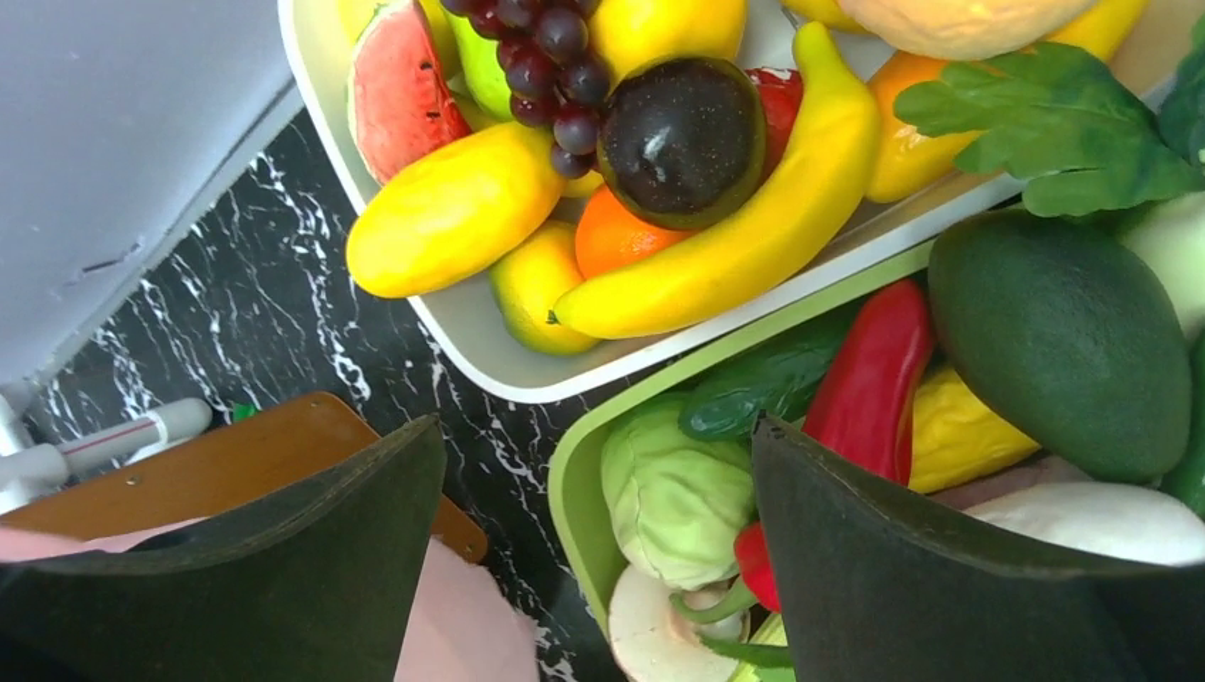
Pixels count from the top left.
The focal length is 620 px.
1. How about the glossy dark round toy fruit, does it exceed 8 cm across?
No.
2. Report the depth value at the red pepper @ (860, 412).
22.9 cm.
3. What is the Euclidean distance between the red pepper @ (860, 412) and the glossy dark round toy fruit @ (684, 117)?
12.5 cm.
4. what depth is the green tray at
32.9 cm.
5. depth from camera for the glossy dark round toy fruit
21.3 cm.
